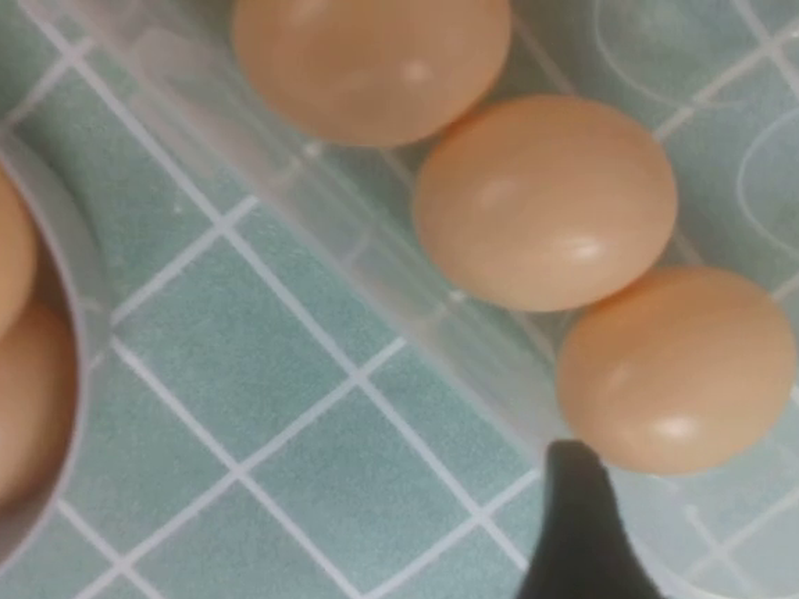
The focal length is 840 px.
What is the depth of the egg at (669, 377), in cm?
16.9
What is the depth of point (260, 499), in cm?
21.3
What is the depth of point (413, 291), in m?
0.201
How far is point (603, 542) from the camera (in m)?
0.085
